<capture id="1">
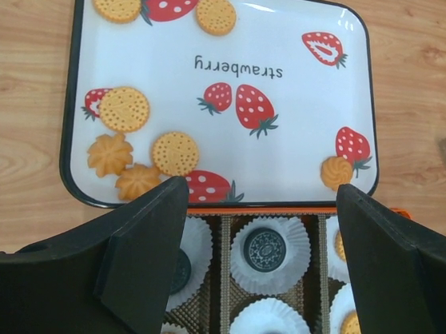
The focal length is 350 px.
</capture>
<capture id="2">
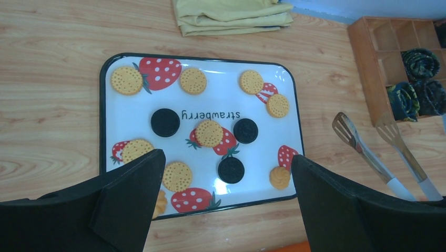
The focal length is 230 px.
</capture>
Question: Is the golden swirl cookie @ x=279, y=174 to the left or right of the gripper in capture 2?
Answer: right

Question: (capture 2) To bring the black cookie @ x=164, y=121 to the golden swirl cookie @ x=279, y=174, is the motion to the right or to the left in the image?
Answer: right

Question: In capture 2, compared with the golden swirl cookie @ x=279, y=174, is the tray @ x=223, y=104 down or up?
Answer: up

